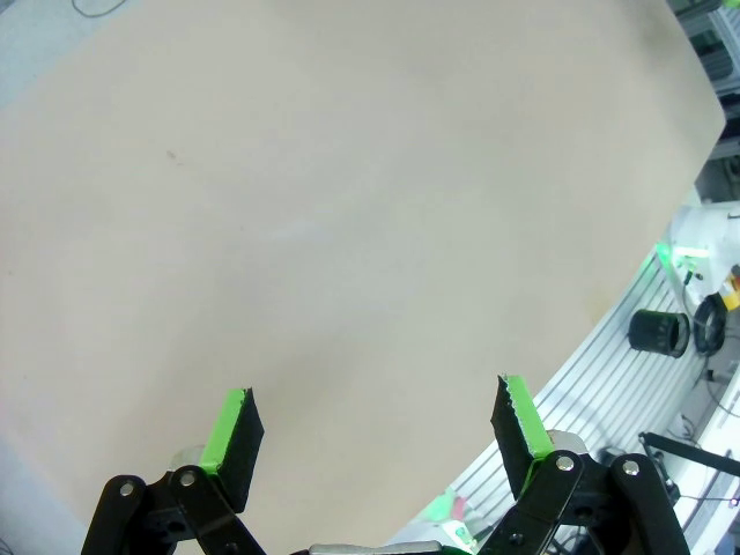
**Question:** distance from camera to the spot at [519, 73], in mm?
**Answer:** Its depth is about 434 millimeters.

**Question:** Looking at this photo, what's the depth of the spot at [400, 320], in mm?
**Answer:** Depth: 397 millimeters.

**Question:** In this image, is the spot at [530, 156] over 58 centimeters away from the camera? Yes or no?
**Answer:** No.

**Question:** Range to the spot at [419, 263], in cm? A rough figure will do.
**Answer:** 40 centimeters from the camera.

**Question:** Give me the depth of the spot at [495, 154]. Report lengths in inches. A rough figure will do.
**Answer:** Roughly 17 inches from the viewpoint.

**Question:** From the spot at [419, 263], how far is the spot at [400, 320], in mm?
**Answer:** 58 millimeters or so.

